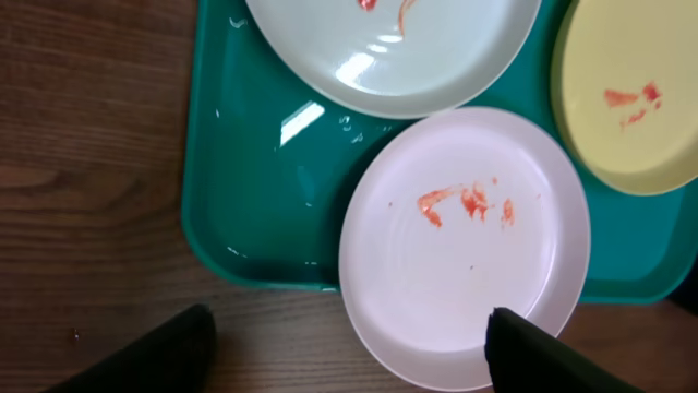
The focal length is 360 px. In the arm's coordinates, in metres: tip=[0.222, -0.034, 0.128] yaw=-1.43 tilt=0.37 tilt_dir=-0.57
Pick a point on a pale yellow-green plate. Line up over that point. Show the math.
Pale yellow-green plate: pixel (626, 49)
Going straight down, the gripper lands at: (296, 212)
Offset right in the picture ≈ 0.245 m
Offset up in the picture ≈ 0.114 m
Picture right, in the arm's axes = (cos(yaw), sin(yaw)) = (cos(-1.43), sin(-1.43)) = (0.140, -0.990)
Picture up, in the arm's axes = (-sin(yaw), cos(yaw)) = (0.990, 0.140)
Move = offset right * picture right + offset up * picture up = 0.245 * (0.140, -0.990) + 0.114 * (0.990, 0.140) = (0.147, -0.227) m
Goal = tip + move = (0.222, -0.034) + (0.147, -0.227) = (0.369, -0.261) m
Length of the move = sqrt(0.147^2 + (-0.227)^2) = 0.270 m
Lined up already (within 0.02 m)? 0.270 >= 0.02, so no
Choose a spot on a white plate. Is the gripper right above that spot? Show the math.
White plate: pixel (428, 274)
Going straight down, the gripper lands at: (296, 212)
Offset right in the picture ≈ 0.090 m
Offset up in the picture ≈ -0.047 m
Picture right, in the arm's axes = (cos(yaw), sin(yaw)) = (cos(-1.43), sin(-1.43)) = (0.140, -0.990)
Picture up, in the arm's axes = (-sin(yaw), cos(yaw)) = (0.990, 0.140)
Move = offset right * picture right + offset up * picture up = 0.090 * (0.140, -0.990) + (-0.047) * (0.990, 0.140) = (-0.034, -0.096) m
Goal = tip + move = (0.222, -0.034) + (-0.034, -0.096) = (0.188, -0.130) m
Length of the move = sqrt((-0.034)^2 + (-0.096)^2) = 0.102 m
Lined up (within 0.02 m)? 0.102 >= 0.02, so no
